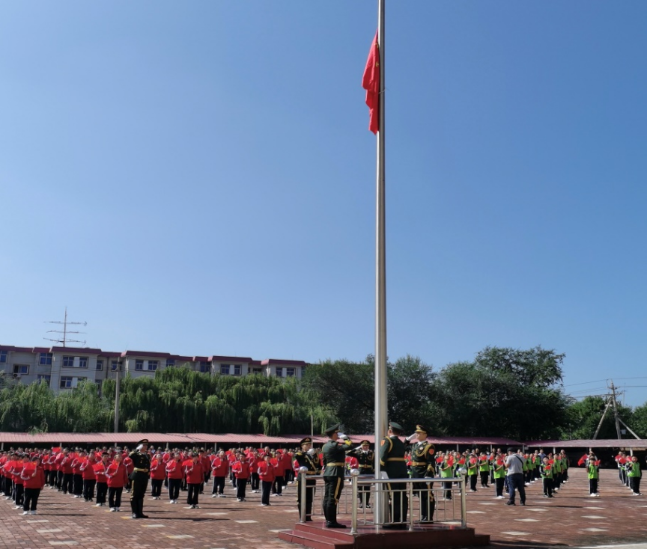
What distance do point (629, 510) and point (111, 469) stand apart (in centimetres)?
1298

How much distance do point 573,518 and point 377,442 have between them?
21.0 ft

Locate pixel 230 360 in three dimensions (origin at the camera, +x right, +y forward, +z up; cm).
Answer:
(-1009, 6756, -936)

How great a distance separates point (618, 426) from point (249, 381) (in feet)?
105

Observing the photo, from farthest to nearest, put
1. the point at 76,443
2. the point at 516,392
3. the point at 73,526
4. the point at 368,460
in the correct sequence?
the point at 516,392 > the point at 76,443 > the point at 368,460 > the point at 73,526

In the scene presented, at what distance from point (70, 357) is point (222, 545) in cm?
5741

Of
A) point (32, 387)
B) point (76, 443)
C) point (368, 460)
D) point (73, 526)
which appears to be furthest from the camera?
point (32, 387)

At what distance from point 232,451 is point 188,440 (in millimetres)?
14935

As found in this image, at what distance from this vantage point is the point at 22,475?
48.1 ft

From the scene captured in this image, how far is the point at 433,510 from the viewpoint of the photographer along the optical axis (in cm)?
1105

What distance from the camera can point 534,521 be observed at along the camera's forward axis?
43.3 feet

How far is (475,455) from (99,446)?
2130 centimetres

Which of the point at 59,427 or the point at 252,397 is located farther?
the point at 252,397

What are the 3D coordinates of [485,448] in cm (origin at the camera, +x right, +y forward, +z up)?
(1224, 4712, -1314)

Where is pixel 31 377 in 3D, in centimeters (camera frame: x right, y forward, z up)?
(-2913, 6219, -1026)

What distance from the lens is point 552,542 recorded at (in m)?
9.93

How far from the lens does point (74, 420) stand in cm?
3922

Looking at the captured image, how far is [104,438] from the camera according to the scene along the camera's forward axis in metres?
36.2

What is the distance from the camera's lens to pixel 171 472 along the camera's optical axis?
17.9 meters

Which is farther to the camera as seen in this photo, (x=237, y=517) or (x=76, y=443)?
(x=76, y=443)

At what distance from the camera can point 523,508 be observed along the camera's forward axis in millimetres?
16359

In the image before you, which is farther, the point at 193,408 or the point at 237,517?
the point at 193,408

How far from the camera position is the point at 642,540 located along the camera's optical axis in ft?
33.7
